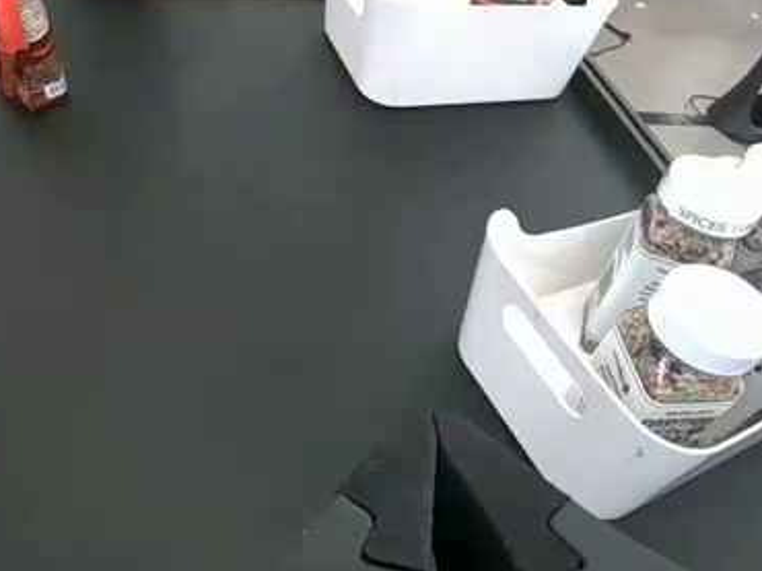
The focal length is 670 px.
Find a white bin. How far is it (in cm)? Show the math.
Location: (435, 50)
Endpoints: (326, 24), (596, 35)
Size in the image = sqrt((596 - 326)^2 + (35 - 24)^2) = 270 px
Real size: about 20.6 cm
Distance = focal length * real size / size in the image = 670 * 20.6 / 270 = 51.1 cm
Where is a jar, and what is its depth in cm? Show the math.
Location: (678, 351)
Endpoints: (628, 410), (750, 287)
Size in the image = sqrt((750 - 628)^2 + (410 - 287)^2) = 173 px
Real size: about 6.5 cm
Distance = focal length * real size / size in the image = 670 * 6.5 / 173 = 25.2 cm
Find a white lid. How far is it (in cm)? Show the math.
Location: (713, 324)
Endpoints: (667, 275), (755, 363)
Size in the image = sqrt((755 - 667)^2 + (363 - 275)^2) = 124 px
Real size: about 4.4 cm
Distance = focal length * real size / size in the image = 670 * 4.4 / 124 = 23.8 cm
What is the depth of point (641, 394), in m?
0.261
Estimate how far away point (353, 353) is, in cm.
34.5
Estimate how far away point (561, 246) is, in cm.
35.5
